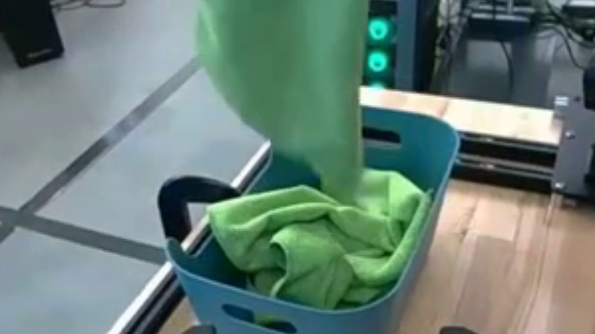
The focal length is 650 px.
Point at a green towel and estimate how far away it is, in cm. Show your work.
Location: (323, 251)
Opposite edges: (234, 264), (422, 226)
Size in the image = √((422 − 234)² + (264 − 226)²) = 192 px
Actual size ≈ 15.8 cm
Depth = focal length × actual size ÷ size in the image = 650 × 15.8 ÷ 192 = 53.5 cm
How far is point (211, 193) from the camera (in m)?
0.691
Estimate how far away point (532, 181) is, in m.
0.703
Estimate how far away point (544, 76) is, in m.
2.436
